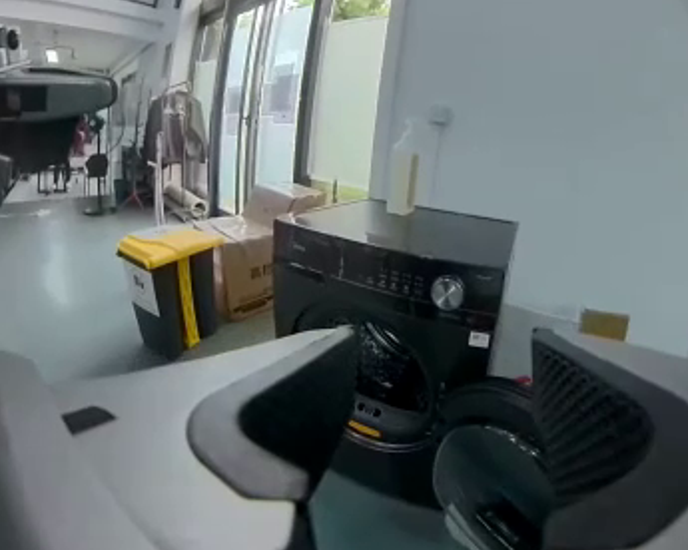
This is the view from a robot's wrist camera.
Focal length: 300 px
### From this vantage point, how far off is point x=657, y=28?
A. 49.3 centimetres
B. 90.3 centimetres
A

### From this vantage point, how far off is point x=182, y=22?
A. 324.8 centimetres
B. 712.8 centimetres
A

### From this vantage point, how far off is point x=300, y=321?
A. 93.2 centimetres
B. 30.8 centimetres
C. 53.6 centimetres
A

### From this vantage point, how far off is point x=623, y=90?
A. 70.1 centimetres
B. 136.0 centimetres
A

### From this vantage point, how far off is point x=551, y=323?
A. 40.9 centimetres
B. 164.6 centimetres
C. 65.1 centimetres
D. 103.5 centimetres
D

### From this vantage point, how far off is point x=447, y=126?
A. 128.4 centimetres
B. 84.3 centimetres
A

